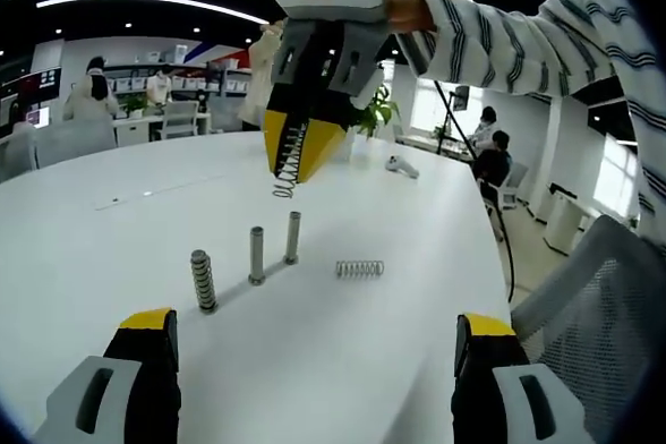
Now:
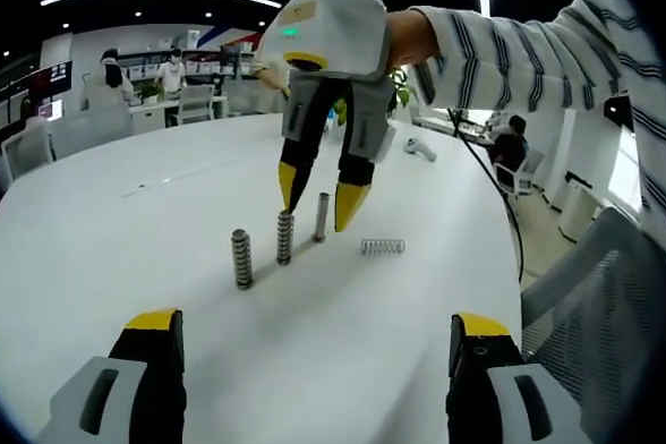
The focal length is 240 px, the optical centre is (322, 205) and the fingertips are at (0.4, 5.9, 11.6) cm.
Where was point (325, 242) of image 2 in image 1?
[298, 264]
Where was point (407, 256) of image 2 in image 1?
[388, 276]
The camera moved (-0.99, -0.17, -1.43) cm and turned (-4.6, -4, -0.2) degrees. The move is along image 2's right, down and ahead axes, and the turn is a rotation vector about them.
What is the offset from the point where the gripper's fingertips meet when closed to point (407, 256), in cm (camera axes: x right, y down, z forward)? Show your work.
Same point in image 1: (388, 276)
Lens distortion: small
With the camera's turn undone = (388, 276) rotated by (4.6, 4, 0.2) degrees = (405, 257)
Disparity in x = 405 − 407 = -2 px, too small to triangulate
Estimated depth ≈ 27.1 cm
Right of the camera ≈ 10.3 cm
Down from the camera ≈ 6.2 cm
From the fingertips = (right, down, depth) − fingertips = (10.3, 6.2, 27.1) − (0.4, 5.9, 11.6) = (9.9, 0.3, 15.5) cm
Between the fingers? no
